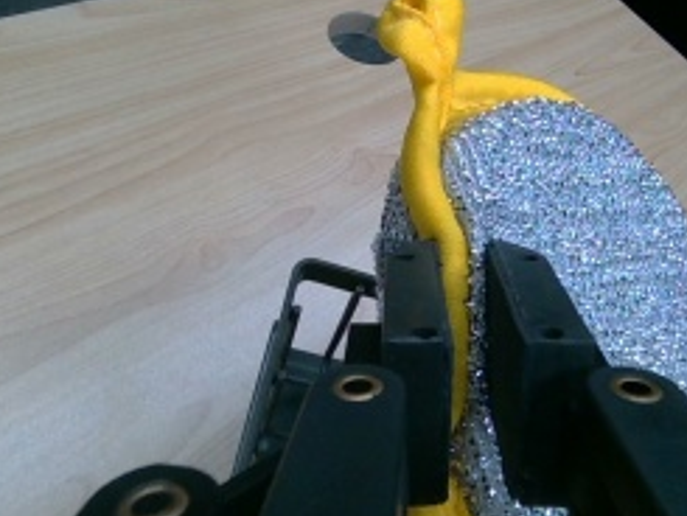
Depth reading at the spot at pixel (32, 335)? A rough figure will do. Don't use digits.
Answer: two hundred fifty-seven millimetres
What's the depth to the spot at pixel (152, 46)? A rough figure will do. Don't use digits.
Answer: three hundred fifty-two millimetres
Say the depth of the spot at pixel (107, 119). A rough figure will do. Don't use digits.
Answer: three hundred twenty millimetres
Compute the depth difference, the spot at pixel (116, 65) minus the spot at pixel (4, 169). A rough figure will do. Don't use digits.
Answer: forty-five millimetres
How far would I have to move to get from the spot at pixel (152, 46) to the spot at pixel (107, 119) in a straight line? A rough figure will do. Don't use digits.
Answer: sixty millimetres
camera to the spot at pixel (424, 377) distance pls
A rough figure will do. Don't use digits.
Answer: seventy-six millimetres
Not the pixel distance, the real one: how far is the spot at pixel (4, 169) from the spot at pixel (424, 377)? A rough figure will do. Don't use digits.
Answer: two hundred seventy-eight millimetres
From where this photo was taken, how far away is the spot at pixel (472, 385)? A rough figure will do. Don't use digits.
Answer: ninety-three millimetres
